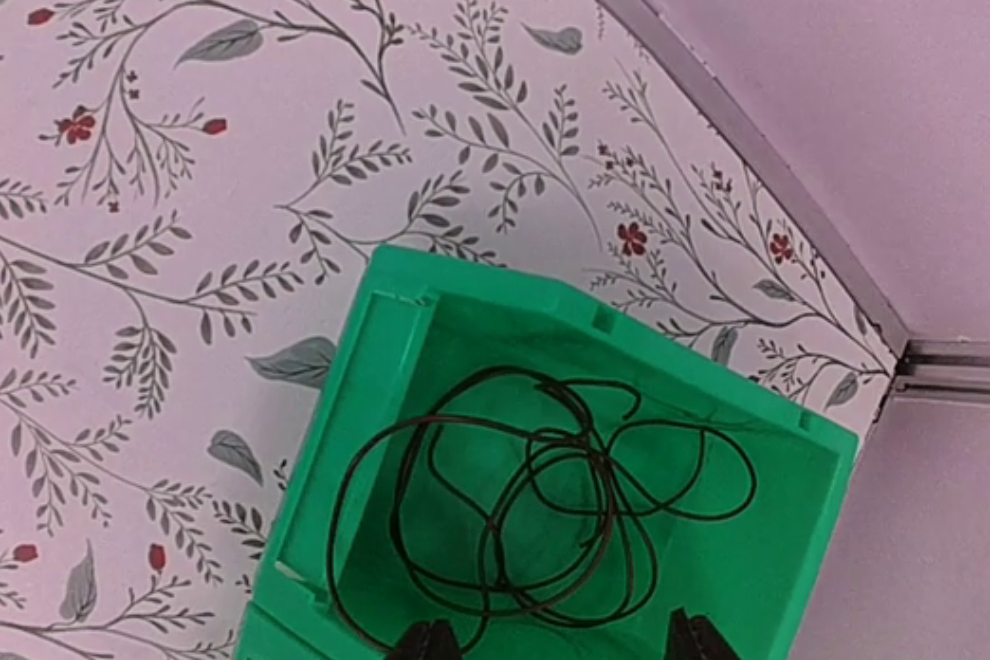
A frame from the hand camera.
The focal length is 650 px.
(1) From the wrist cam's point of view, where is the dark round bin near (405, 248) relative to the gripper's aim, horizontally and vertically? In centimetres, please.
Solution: I can't answer that: there isn't a dark round bin in the photo.
